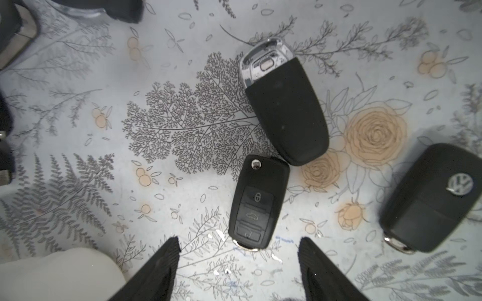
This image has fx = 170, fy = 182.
Suppose the camera were aimed squarely at the plain black fob at column 287, row 111. Which way, left or right, should it pan to center the badged fob at column 430, row 201?
Answer: right
Scanning the image column by column from right to left, which do you reach first, the badged fob at column 430, row 201 or the car key at column 258, row 201?
Answer: the badged fob
